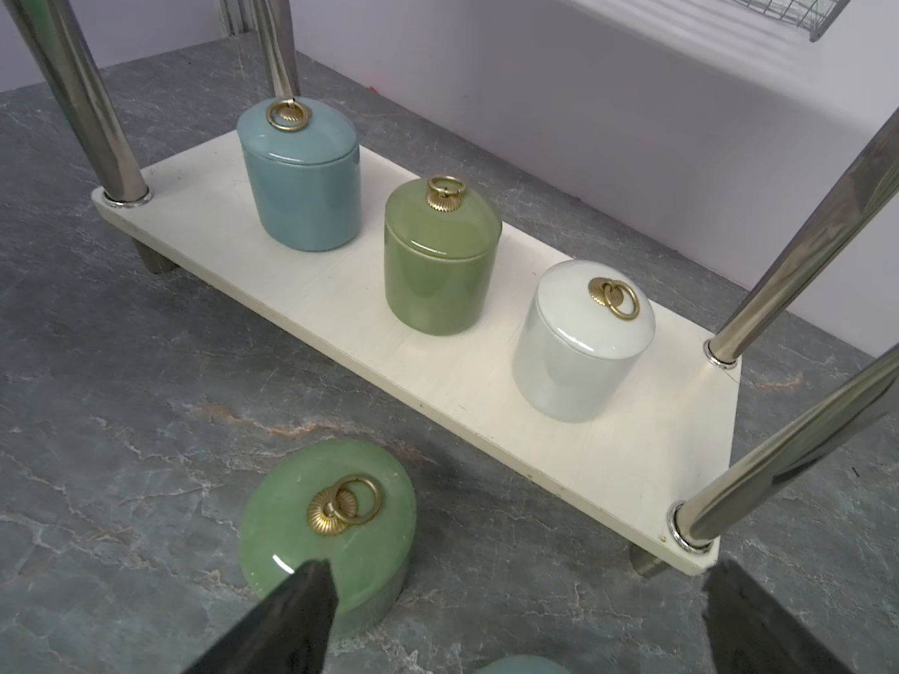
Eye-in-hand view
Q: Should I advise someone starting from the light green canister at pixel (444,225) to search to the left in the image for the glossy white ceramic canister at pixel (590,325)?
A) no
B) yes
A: A
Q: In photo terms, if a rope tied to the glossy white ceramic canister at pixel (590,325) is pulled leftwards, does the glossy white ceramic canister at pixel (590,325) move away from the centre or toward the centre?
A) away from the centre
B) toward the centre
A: B
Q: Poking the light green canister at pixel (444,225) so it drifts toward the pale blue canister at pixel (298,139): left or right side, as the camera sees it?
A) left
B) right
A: B
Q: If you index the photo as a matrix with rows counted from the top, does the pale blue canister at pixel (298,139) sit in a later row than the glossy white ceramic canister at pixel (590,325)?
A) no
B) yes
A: A
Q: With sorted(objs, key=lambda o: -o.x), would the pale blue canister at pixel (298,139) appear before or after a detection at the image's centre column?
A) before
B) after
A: B
